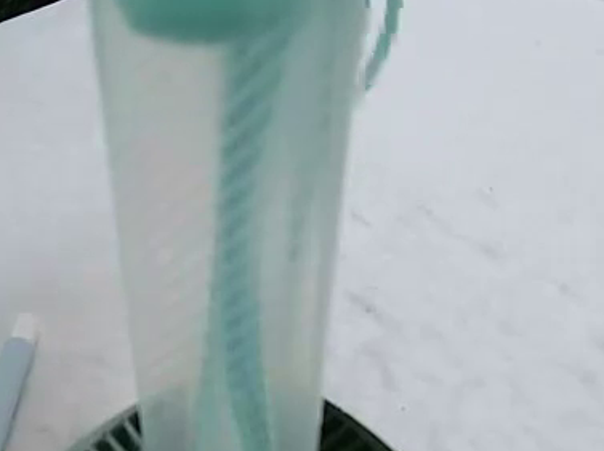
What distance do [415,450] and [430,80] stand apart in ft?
0.694

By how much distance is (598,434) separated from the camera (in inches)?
10.78

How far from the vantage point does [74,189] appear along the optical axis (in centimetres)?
35.8

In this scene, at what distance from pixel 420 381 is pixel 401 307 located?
36mm

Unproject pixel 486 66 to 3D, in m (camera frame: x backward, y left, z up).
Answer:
(-0.407, -0.098, 0.085)

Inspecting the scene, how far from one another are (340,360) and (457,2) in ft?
0.827

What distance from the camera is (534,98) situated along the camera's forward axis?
390 mm

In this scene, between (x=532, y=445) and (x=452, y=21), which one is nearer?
(x=532, y=445)

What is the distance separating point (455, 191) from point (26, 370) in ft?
0.689

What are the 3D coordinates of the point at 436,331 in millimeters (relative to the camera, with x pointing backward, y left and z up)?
(-301, -55, -44)

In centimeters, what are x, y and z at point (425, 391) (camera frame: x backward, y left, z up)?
(-28.2, -4.8, -6.4)

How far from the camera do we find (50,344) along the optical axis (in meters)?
0.298

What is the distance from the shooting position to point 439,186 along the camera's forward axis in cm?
35.2

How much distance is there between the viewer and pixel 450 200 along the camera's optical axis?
13.63 inches

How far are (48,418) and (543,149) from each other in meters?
0.260

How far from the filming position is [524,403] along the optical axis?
281mm

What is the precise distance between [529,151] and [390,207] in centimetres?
7.6

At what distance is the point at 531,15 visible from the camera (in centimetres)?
43.4

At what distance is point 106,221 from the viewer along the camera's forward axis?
1.125 feet
